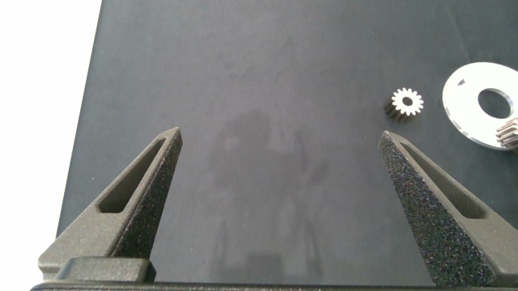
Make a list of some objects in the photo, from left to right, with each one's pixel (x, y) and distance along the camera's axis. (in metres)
small metal gear: [405, 103]; 0.366 m
silver metal ring: [461, 90]; 0.383 m
small metal gear: [507, 135]; 0.346 m

